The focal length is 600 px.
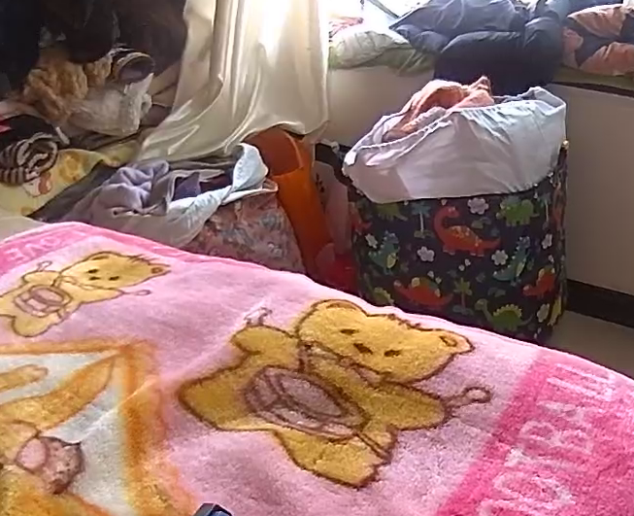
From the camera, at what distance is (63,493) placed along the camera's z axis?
322 millimetres

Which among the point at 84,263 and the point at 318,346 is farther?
the point at 84,263

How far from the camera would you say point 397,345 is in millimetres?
488

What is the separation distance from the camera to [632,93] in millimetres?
1354

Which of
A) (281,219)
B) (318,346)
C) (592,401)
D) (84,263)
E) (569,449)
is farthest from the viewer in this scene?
(281,219)

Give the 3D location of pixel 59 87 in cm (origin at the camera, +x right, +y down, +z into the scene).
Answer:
(-76.9, -50.3, 158.7)

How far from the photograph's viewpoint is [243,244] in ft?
5.034

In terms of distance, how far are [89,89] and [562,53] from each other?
133.2 centimetres

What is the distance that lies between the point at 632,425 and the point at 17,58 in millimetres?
1749

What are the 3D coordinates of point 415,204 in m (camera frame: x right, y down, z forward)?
(0.209, -0.116, 1.282)

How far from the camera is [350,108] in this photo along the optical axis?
1.878 metres

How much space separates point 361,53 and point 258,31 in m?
0.336

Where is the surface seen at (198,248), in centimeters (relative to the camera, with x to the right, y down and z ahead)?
(-29.3, -2.9, 145.6)

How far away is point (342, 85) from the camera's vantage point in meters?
1.876

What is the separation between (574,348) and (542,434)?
3.831 ft

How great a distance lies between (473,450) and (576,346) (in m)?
1.202

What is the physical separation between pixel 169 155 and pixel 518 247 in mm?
1034

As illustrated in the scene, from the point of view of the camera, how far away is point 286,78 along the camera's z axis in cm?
184.8

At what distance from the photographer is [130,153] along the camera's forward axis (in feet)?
5.704

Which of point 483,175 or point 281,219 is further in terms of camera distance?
point 281,219

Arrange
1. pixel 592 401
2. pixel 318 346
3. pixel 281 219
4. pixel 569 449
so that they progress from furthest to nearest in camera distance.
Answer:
pixel 281 219, pixel 318 346, pixel 592 401, pixel 569 449

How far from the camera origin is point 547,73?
144.7 cm
